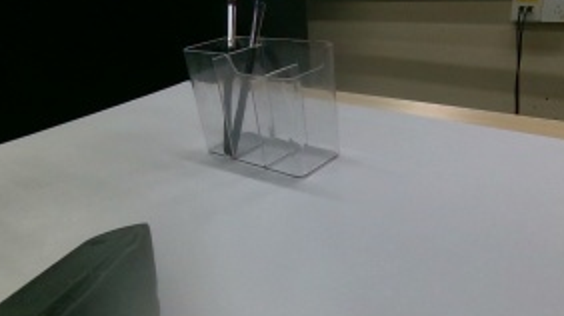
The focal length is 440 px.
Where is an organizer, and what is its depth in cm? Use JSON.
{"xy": [265, 91], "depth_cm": 34.1}
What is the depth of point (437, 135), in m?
0.422
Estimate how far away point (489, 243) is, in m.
0.272
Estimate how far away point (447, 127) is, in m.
0.440
